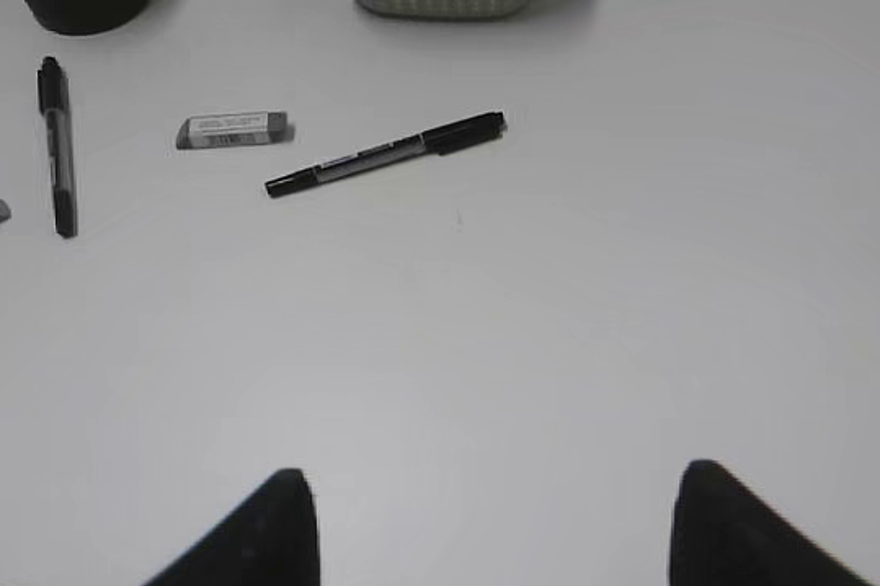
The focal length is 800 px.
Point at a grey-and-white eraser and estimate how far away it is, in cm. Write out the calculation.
Pixel: (247, 129)
Endpoints: (179, 134), (286, 126)
Size in the image = √((286 - 179)² + (134 - 126)²) = 107 px
Actual size ≈ 6.0 cm
Distance = focal length · actual size / size in the image = 800 · 6.0 / 107 = 44.9 cm
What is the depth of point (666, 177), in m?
0.44
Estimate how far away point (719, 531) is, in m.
0.10
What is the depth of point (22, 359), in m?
0.39
